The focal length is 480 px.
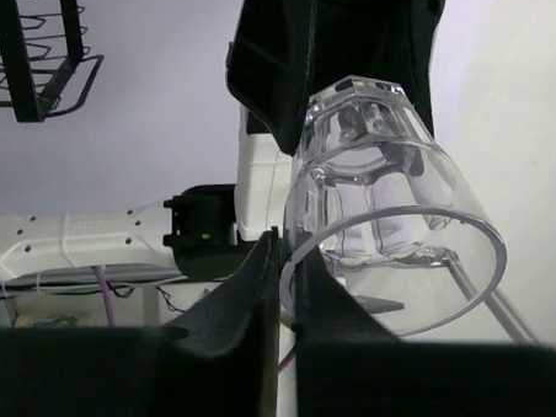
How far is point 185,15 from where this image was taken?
71.9cm

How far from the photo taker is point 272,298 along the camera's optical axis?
96 millimetres

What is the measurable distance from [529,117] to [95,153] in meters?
0.865

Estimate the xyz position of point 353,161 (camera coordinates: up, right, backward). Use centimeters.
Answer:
(1.3, 2.2, -13.6)

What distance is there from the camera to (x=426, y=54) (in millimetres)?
187

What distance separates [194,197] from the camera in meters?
0.550

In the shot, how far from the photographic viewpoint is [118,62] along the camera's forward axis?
74.3 centimetres

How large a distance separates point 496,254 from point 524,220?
3.804 ft

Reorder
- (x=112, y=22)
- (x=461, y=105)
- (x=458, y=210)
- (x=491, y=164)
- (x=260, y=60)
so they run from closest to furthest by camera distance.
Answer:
(x=458, y=210) → (x=260, y=60) → (x=112, y=22) → (x=461, y=105) → (x=491, y=164)

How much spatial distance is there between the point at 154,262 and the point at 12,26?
276 mm

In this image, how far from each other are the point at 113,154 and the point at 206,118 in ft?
0.545

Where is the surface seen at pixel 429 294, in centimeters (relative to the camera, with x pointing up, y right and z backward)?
(-2.8, 5.0, -15.6)

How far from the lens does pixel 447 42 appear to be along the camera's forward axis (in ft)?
2.814

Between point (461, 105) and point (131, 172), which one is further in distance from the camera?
point (461, 105)

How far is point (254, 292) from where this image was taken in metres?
0.096

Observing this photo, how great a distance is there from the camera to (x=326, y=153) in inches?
5.74

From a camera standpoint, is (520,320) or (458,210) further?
(520,320)

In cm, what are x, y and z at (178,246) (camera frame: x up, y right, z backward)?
(-4.0, -10.5, -52.8)

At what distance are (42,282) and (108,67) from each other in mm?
422

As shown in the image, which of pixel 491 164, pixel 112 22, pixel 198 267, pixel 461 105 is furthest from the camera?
pixel 491 164

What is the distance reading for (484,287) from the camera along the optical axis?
13.9cm

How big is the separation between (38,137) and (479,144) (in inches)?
33.17

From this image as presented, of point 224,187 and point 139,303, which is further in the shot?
point 139,303
